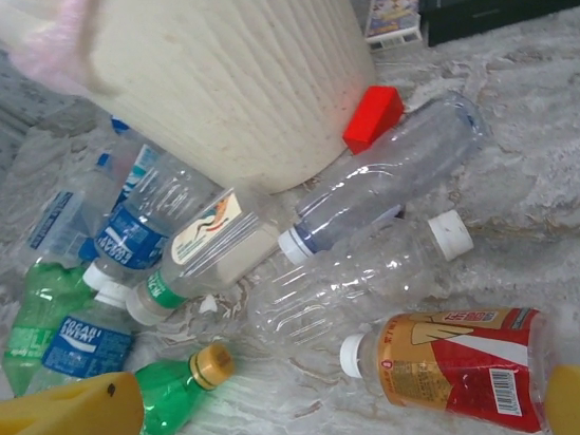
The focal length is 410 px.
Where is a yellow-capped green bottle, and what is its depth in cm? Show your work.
Pixel: (175, 393)
Edges: (158, 361), (190, 417)
Size in pixels = √((190 − 158)² + (417 − 361)²) = 64 px
Actual size ≈ 5.1 cm
Depth = focal length × actual size ÷ size in pixels = 410 × 5.1 ÷ 64 = 32.7 cm
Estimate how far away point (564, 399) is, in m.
0.087
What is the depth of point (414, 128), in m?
0.306
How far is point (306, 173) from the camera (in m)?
0.394
